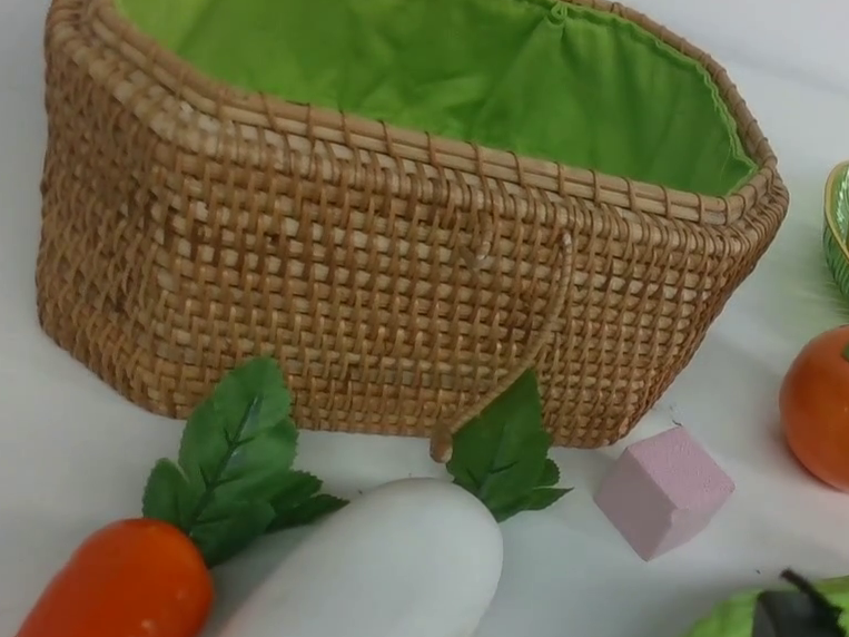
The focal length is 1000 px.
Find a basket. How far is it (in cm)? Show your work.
Pixel: (413, 260)
Endpoints: (42, 202), (778, 228)
Apparent size = √((778 − 42)² + (228 − 202)²) = 736 px
Physical size ≈ 26.0 cm
Depth = focal length × physical size / apparent size = 1000 × 26.0 / 736 = 35.3 cm
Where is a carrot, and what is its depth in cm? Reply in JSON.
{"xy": [111, 625], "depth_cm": 26.2}
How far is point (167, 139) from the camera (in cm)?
28.5
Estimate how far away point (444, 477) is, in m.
0.390
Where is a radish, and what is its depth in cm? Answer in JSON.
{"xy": [344, 636], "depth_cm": 27.4}
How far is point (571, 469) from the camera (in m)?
0.420
